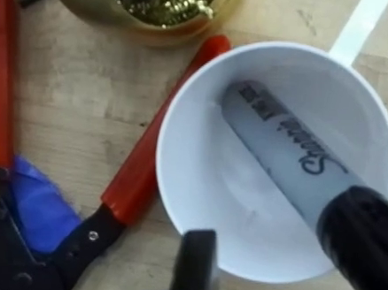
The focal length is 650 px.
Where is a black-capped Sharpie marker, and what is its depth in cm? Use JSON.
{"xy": [338, 207], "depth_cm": 17.3}
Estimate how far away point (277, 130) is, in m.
0.212
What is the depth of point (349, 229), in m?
0.166
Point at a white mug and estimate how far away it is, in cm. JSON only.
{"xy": [186, 172], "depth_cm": 21.9}
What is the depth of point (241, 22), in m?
0.268
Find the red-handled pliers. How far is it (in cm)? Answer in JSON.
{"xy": [33, 274], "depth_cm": 28.3}
